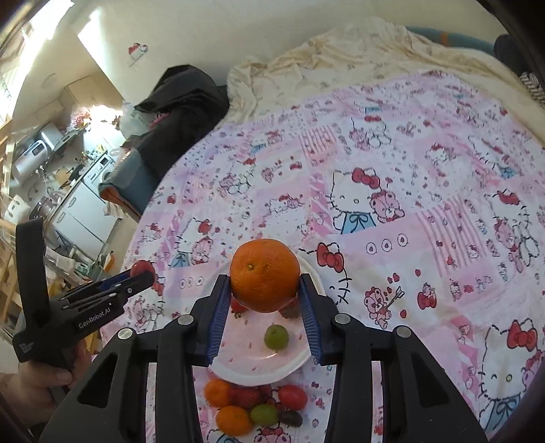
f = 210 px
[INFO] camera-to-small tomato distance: 172 mm
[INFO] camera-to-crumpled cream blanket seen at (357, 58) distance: 762 mm
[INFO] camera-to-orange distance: 113 mm
